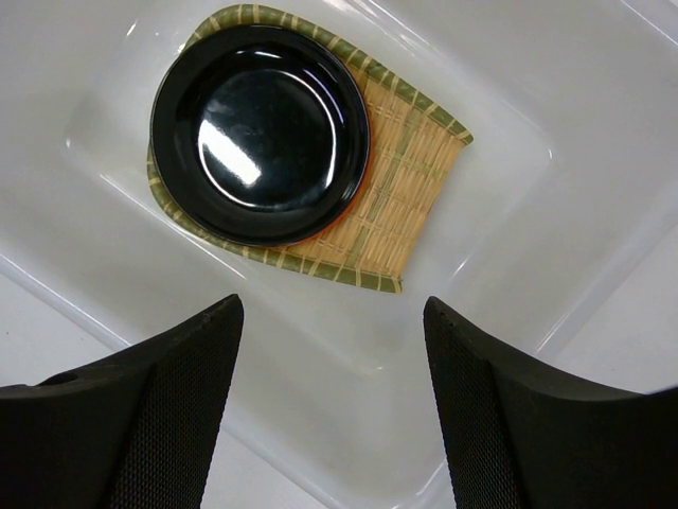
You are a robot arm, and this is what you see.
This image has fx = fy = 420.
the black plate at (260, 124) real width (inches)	6.0
